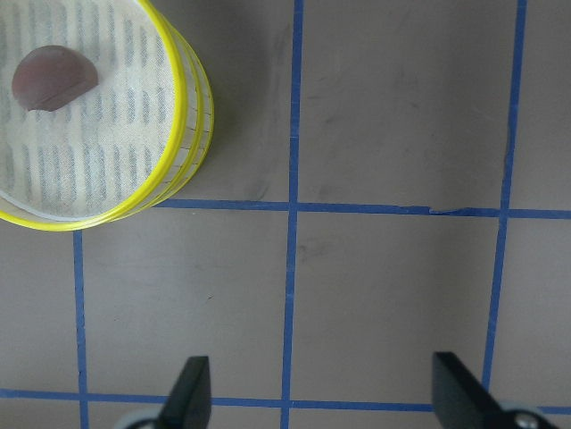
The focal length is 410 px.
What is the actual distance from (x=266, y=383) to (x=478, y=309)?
0.865ft

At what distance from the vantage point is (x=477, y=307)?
1.564 ft

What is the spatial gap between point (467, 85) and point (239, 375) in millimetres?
417

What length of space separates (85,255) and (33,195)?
0.385 ft

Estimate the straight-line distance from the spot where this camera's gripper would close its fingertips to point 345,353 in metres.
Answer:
0.347

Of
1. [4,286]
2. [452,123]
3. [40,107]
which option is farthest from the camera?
[4,286]

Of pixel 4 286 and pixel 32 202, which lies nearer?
pixel 32 202

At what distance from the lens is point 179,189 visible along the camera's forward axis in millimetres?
459

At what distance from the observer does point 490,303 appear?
1.561ft

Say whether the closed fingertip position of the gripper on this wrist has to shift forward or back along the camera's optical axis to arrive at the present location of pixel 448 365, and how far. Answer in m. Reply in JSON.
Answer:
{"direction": "back", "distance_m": 0.025}

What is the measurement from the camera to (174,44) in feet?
1.072

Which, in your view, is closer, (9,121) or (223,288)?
(9,121)

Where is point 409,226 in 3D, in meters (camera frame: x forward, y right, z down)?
(0.464, 0.133, 0.016)

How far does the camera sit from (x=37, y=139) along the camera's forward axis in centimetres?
36.8

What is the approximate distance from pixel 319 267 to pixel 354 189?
9.7 cm

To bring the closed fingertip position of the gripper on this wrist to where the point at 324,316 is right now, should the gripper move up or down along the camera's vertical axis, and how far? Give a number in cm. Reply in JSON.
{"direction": "down", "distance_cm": 6.2}

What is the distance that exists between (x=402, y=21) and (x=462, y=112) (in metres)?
0.116

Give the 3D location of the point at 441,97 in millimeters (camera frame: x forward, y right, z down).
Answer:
(444, 162, -123)

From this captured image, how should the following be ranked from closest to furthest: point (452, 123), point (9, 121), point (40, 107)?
point (40, 107), point (9, 121), point (452, 123)

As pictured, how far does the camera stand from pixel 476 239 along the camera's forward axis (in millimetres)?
466

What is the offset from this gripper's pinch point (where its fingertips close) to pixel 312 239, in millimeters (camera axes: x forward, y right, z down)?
(307, 14, -28)

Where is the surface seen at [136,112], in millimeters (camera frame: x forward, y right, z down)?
(364, -137, -88)

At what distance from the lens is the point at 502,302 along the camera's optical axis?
18.72 inches

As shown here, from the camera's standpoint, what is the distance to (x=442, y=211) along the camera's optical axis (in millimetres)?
461

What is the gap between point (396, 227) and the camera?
46.4cm

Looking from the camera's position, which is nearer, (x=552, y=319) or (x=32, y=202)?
(x=32, y=202)

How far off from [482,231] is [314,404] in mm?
282
